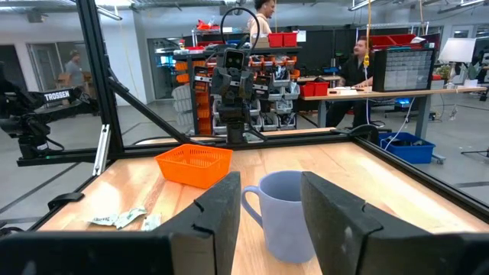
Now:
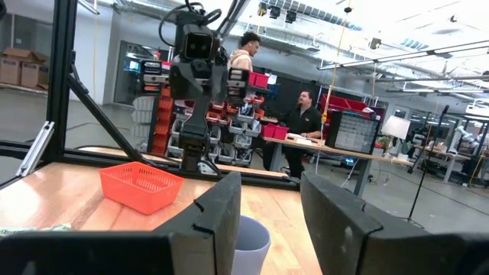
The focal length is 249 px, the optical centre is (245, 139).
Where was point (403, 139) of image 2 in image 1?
[468, 62]
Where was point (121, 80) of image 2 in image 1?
[156, 77]
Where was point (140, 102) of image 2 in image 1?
[178, 92]
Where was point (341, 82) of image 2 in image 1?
[380, 18]
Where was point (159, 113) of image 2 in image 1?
[197, 98]
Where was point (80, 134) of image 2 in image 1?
[136, 134]
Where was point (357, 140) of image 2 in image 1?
[410, 76]
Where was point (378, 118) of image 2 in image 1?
[432, 45]
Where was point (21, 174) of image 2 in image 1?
[96, 173]
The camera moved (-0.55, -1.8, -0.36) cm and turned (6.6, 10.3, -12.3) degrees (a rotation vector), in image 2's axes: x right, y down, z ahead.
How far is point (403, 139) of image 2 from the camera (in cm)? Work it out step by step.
Same point in image 1: (468, 62)
Lens distortion: small
Corrected for the turn = (468, 62) rotated by (-6.6, -10.3, 12.3) degrees = (402, 137)
Disparity in y = 137 − 139 = -2 px, too small to triangulate
Depth ≈ 265.3 cm
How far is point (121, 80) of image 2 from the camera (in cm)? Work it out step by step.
Same point in image 1: (156, 77)
Lens distortion: small
Corrected for the turn = (156, 77) rotated by (-6.6, -10.3, 12.3) degrees = (119, 80)
Disparity in x = 119 − 121 = -2 px, too small to triangulate
Depth ≈ 476.7 cm
